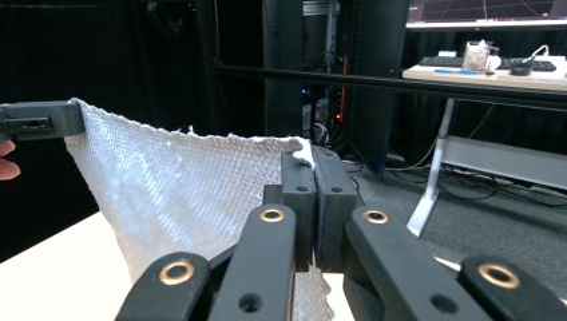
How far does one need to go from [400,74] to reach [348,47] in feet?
1.887

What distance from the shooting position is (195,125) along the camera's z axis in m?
1.478

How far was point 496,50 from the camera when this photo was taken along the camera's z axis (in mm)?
939

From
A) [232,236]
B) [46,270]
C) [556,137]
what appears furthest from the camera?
[556,137]

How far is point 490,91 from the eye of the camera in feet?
2.587

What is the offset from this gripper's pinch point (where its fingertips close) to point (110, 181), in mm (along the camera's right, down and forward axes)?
(-135, 9, 98)

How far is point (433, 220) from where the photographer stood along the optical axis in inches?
56.61

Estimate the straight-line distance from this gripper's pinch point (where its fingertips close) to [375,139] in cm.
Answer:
156.7

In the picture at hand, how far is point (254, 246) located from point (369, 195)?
5.510 feet

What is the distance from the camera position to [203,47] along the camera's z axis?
131.3cm

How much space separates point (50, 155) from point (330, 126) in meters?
1.498

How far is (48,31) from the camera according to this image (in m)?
0.924

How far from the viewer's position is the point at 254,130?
5.419 feet

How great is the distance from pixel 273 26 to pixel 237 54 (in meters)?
0.243

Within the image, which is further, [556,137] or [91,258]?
[556,137]

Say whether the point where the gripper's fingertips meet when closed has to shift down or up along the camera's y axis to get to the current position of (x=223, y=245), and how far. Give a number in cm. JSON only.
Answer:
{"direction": "down", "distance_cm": 4.4}

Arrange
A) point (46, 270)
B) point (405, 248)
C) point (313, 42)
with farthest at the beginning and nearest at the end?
point (313, 42)
point (46, 270)
point (405, 248)

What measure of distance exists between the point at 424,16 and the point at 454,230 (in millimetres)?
988

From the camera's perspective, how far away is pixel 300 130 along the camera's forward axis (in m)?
1.631

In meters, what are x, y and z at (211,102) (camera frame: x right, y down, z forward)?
(-0.351, -0.286, 1.436)

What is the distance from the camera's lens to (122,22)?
1.092m

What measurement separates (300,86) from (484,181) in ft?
4.120

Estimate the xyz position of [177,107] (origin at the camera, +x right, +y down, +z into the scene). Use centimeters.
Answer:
(-49.8, -24.8, 136.7)

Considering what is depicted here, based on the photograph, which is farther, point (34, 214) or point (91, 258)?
point (34, 214)

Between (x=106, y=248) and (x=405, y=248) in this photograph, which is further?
(x=106, y=248)

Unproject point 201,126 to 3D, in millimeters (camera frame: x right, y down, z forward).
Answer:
(-424, -175, 1507)

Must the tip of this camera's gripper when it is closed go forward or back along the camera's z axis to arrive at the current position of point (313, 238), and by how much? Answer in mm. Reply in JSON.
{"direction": "back", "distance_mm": 28}
